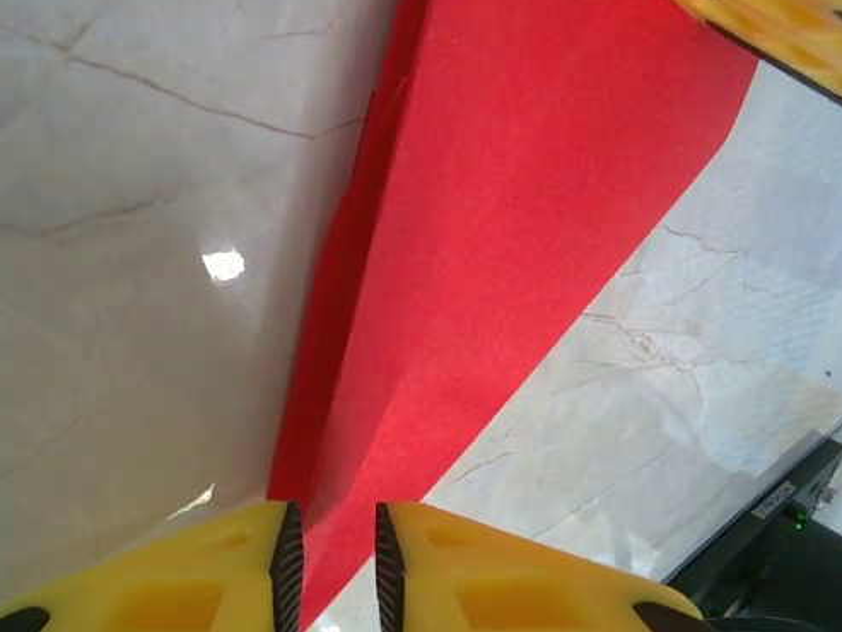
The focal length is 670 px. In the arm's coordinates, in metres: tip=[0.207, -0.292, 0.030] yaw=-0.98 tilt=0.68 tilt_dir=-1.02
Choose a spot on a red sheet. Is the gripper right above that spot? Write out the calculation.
Red sheet: pixel (555, 103)
Going straight down, the gripper lands at: (285, 484)
Error right in the picture ≈ 0.051 m
Error up in the picture ≈ 0.050 m
Picture right, in the arm's axes = (cos(yaw), sin(yaw)) = (cos(-0.98), sin(-0.98)) = (0.557, -0.830)
Picture up, in the arm's axes = (-sin(yaw), cos(yaw)) = (0.830, 0.557)
Move = error right · picture right + error up · picture up = 0.051 · (0.557, -0.830) + 0.050 · (0.830, 0.557) = (0.070, -0.014) m
Target = tip + move = (0.207, -0.292) + (0.070, -0.014) = (0.277, -0.306) m
Length of the move = √(0.070² + (-0.014)²) = 0.071 m
Lined up (within 0.02 m)? 0.071 ≥ 0.02, so no
